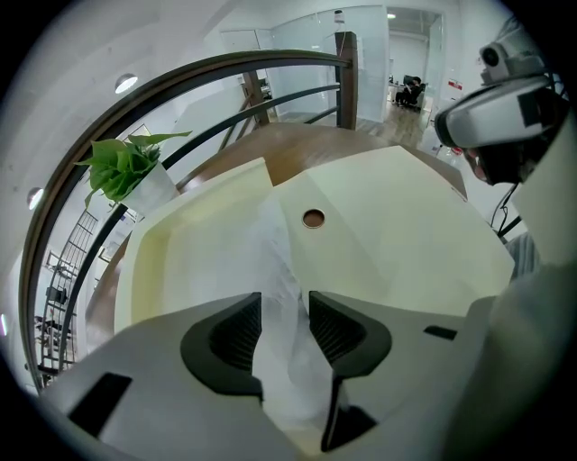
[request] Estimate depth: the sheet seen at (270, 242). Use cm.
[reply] 15.5
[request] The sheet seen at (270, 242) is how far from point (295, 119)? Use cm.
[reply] 334.5
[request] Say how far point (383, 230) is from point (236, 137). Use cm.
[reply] 213.1
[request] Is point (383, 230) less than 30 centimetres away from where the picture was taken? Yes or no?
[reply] Yes.
